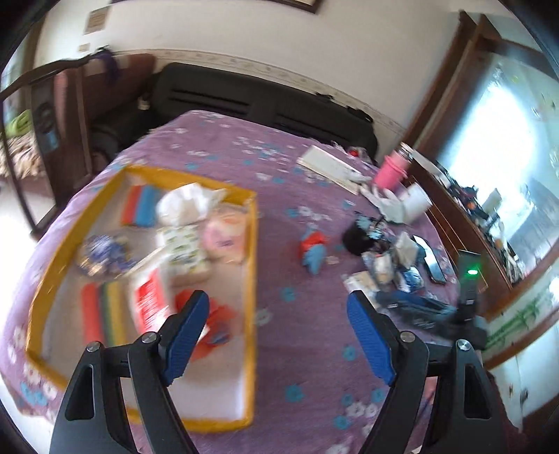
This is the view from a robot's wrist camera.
> What's the camera depth reading for the yellow tray at (252, 265)?
23.8 cm.
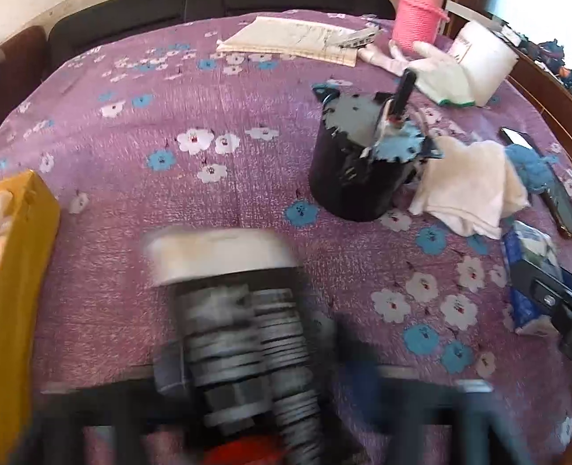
> What's the camera depth reading for the spot at (301, 406)?
7.5 cm.
